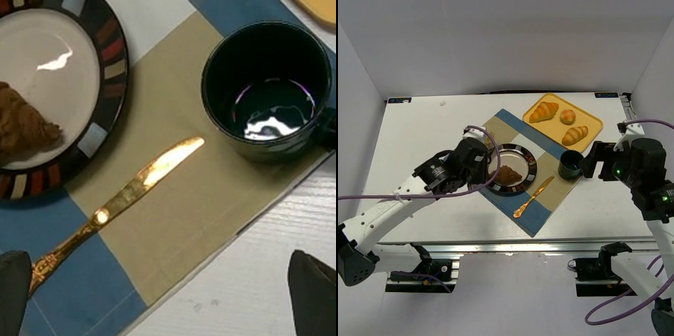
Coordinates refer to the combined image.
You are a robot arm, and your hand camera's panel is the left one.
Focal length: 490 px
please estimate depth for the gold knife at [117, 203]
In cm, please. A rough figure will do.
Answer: 44 cm from the camera.
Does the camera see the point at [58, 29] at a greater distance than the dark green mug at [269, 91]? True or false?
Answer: true
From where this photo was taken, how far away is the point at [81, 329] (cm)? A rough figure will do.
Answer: I'd estimate 43 cm.
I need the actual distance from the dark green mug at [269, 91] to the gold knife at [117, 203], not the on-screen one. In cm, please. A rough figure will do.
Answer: I'd say 16 cm.
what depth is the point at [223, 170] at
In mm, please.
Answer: Estimated at 421 mm.
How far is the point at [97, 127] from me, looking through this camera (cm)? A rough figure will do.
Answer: Close to 44 cm.
